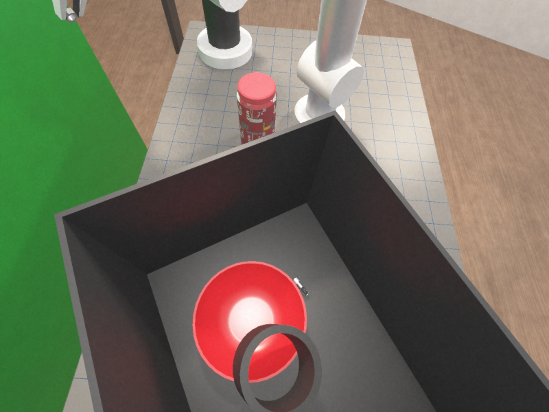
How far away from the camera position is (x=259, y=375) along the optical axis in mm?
366

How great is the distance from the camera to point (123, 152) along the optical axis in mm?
1079

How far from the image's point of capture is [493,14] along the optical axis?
6.595ft

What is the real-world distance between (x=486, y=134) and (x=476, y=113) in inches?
6.35

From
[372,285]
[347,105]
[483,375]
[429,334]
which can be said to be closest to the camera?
[483,375]

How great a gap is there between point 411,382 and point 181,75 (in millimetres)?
719

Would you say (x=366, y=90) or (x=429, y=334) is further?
(x=366, y=90)

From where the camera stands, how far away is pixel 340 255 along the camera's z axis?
0.473 metres

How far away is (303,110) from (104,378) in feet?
1.693

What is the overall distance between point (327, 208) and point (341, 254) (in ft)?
0.271

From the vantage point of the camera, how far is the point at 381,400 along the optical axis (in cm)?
39.0

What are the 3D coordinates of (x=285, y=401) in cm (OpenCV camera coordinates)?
(1.2, 22.5, 33.3)

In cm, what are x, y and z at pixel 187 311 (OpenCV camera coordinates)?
(-13.0, 15.7, 43.0)

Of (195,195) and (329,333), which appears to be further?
(329,333)

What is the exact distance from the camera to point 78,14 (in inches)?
16.58

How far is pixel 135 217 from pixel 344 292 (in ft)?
1.051

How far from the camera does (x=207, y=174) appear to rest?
1.011 feet

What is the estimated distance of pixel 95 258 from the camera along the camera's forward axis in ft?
0.947

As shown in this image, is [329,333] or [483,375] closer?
[483,375]

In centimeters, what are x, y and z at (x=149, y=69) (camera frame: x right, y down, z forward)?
(-79.0, -86.3, 182.2)

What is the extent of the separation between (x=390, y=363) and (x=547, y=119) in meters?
2.174

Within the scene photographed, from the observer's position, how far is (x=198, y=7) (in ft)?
7.013

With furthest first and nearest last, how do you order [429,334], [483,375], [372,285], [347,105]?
[347,105] > [372,285] > [429,334] > [483,375]
